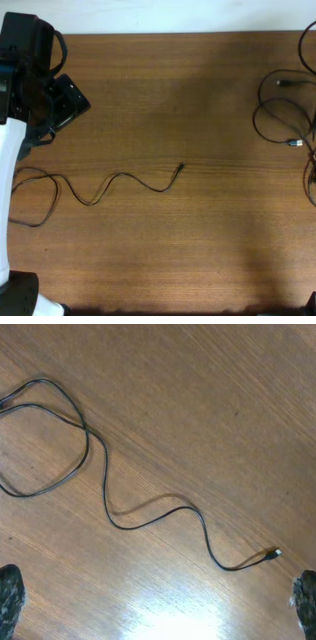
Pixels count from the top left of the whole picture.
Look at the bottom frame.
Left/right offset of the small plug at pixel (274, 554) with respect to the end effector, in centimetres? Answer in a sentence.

To line the gripper up with the small plug at pixel (274, 554), it needs to move 16.2 centimetres to the right.

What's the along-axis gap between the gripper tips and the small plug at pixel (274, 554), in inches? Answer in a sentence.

Looking down the gripper's axis, the fingertips are behind the small plug at pixel (274, 554) by 10.5 inches.

